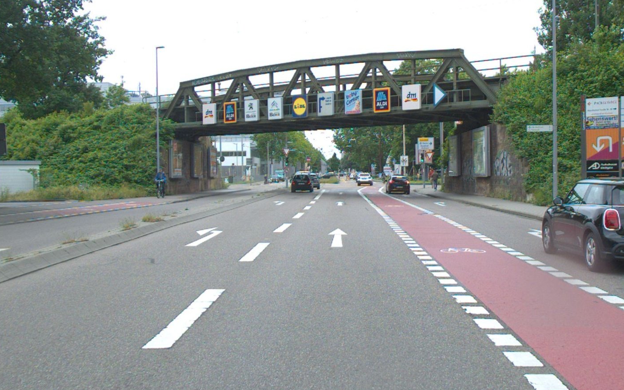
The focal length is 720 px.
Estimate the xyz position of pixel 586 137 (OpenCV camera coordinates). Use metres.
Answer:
(10.54, -2.10, 27.01)

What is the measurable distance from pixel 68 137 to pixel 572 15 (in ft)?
132

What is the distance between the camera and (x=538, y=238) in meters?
16.5

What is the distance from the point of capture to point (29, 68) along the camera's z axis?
112 ft

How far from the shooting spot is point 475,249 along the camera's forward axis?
46.1 ft

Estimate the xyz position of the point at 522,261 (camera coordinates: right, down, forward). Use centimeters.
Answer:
(367, 110, 1234)

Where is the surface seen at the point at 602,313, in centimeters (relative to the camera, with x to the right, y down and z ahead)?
(316, 123, 770)

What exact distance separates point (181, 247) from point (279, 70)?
37.3m

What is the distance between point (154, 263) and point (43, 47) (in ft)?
66.1

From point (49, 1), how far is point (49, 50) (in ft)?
11.8

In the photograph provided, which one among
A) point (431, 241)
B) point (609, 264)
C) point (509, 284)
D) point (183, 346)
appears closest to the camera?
point (183, 346)

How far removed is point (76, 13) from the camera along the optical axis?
32.1m

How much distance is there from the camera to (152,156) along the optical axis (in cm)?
5286

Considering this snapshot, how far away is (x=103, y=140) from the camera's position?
5630 centimetres

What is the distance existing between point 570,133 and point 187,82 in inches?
1280

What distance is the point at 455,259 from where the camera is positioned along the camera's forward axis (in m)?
12.5

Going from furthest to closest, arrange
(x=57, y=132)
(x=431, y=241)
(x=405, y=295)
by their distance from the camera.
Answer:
1. (x=57, y=132)
2. (x=431, y=241)
3. (x=405, y=295)

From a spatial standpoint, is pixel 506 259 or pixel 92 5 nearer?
pixel 506 259

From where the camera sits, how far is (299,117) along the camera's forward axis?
4965 centimetres

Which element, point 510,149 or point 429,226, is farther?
point 510,149

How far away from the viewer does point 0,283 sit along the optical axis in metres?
9.97

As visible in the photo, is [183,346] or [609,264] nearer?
[183,346]

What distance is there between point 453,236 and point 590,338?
10264mm
